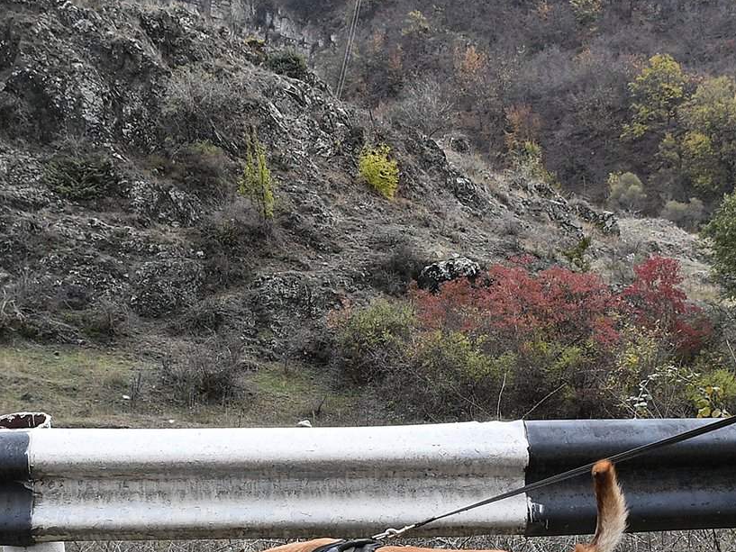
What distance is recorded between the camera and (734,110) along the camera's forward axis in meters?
62.4

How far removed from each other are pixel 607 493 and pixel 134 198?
29.8 m

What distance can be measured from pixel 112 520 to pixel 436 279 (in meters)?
26.7

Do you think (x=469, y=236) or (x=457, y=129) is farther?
(x=457, y=129)

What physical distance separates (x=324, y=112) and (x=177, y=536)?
33425 millimetres

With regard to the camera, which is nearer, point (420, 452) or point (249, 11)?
point (420, 452)

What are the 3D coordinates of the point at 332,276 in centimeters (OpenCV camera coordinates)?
(-76, 2, 3103)

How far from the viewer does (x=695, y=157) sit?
202ft

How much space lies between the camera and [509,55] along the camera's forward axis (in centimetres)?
7617

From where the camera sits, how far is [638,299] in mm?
28759

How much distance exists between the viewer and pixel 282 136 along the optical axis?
3517 centimetres

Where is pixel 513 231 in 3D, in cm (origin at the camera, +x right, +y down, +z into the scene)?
(391, -119, 3613)

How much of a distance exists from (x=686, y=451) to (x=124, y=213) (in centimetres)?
2906

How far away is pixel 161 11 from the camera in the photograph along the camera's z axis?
36.4 meters

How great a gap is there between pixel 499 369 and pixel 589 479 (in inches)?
831

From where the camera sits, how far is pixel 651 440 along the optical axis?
4111 millimetres

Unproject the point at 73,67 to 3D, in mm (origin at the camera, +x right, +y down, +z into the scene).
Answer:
(-6950, -5003, 33690)

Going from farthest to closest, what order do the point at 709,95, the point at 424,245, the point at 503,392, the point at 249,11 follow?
the point at 249,11 → the point at 709,95 → the point at 424,245 → the point at 503,392

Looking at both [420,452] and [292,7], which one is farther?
[292,7]

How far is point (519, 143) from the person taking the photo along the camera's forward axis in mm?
64765

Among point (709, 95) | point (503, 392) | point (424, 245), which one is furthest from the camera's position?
point (709, 95)

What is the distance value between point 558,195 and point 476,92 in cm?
3093

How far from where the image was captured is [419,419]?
25222mm
